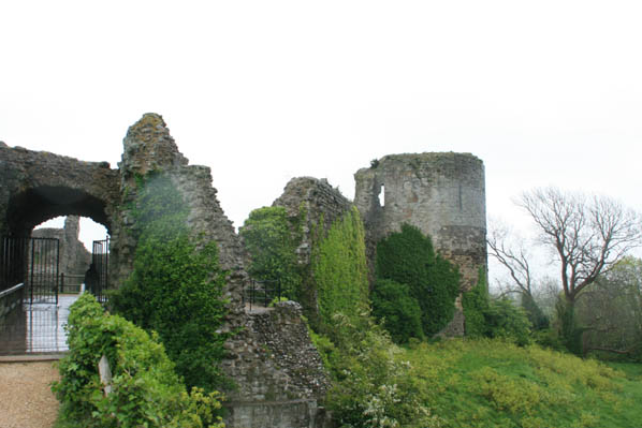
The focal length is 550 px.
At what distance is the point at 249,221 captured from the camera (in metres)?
14.2

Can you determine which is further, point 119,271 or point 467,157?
point 467,157

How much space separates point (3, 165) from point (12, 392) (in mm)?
7087

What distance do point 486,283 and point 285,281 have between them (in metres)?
13.6

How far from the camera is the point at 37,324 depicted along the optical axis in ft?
42.3

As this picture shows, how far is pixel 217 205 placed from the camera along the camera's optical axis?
1036 centimetres

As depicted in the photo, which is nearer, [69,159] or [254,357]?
[254,357]

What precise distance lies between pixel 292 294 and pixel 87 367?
6.75 metres

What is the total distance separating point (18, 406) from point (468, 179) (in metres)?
20.1

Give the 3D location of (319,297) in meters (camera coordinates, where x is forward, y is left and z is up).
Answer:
(14.39, 0.05, -2.20)

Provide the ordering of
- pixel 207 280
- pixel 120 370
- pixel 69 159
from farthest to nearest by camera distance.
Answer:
pixel 69 159, pixel 207 280, pixel 120 370

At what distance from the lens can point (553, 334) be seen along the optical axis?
28117 mm

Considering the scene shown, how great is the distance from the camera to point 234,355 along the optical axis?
9.74 metres

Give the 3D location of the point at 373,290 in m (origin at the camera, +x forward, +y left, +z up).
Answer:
(21.14, -2.00, -2.93)

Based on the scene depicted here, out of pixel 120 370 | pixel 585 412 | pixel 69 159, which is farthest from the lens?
pixel 585 412

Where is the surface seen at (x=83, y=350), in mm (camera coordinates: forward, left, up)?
(6892, 3024, -1734)

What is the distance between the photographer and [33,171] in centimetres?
1298

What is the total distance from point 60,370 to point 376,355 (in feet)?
24.8

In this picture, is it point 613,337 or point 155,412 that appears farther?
point 613,337

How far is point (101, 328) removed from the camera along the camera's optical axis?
6972mm

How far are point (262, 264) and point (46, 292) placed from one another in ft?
48.4

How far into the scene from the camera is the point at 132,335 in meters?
7.39

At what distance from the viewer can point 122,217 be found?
1096 centimetres
